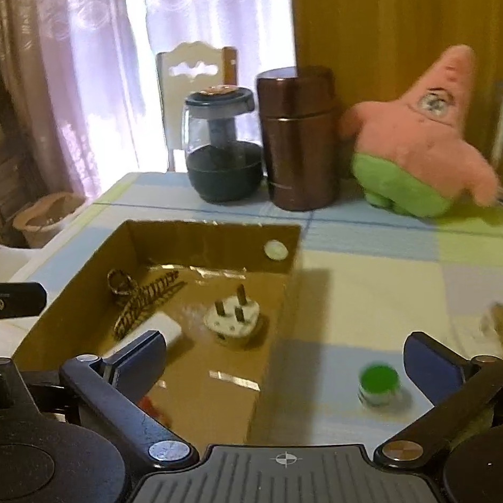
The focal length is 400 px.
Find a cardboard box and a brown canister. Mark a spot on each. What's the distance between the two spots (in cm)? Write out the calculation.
Cardboard box: at (211, 387), depth ≈ 32.2 cm
Brown canister: at (299, 108), depth ≈ 50.5 cm
Gap across the image ≈ 31.1 cm
Depth gap = 50.5 - 32.2 = 18.3 cm
Total distance = √(gap across the image² + depth gap²) = √(31.1² + 18.3²) = 36.1 cm
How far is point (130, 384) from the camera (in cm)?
9.7
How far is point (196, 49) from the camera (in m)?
1.185
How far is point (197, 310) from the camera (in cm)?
40.6
